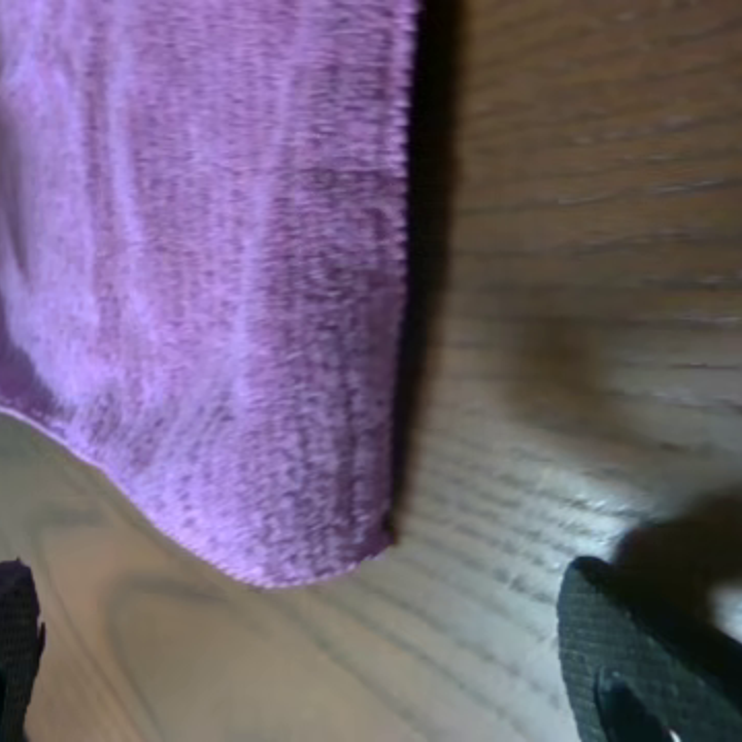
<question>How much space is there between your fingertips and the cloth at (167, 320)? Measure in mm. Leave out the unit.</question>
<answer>110</answer>
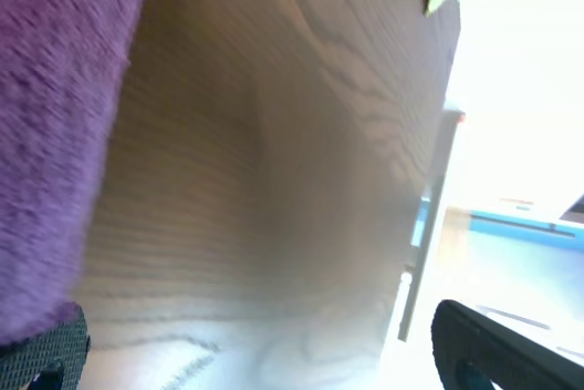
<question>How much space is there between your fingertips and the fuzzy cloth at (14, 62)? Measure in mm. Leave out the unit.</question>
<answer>92</answer>
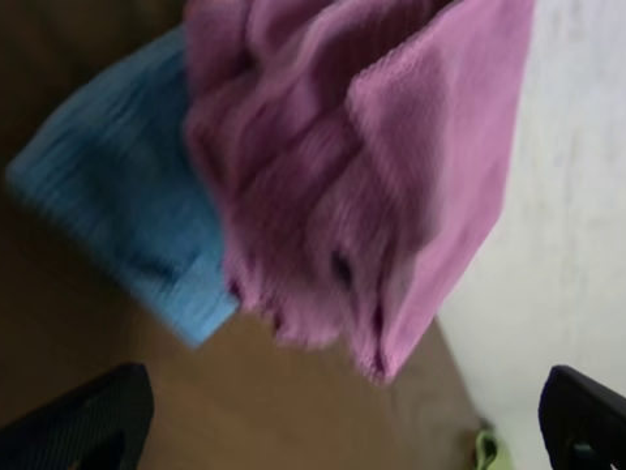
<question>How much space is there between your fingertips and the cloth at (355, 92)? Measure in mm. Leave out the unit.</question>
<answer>69</answer>
